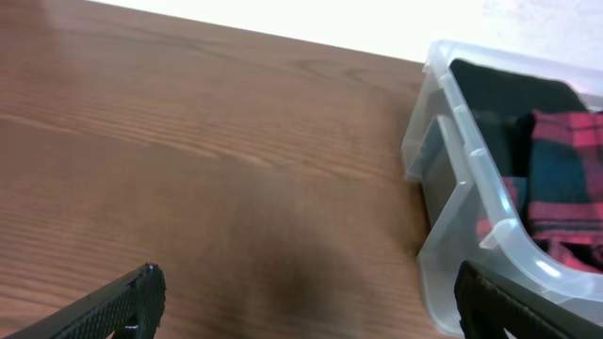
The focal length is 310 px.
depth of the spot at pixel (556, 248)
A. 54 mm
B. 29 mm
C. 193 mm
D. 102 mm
C. 193 mm
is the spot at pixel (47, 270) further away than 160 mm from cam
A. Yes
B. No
A. Yes
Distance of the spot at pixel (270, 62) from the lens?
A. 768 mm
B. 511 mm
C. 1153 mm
B. 511 mm
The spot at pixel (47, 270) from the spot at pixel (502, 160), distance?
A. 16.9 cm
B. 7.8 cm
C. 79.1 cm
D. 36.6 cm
D. 36.6 cm
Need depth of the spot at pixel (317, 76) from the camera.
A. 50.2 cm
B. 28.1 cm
A. 50.2 cm
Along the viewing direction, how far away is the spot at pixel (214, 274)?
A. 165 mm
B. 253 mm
B. 253 mm
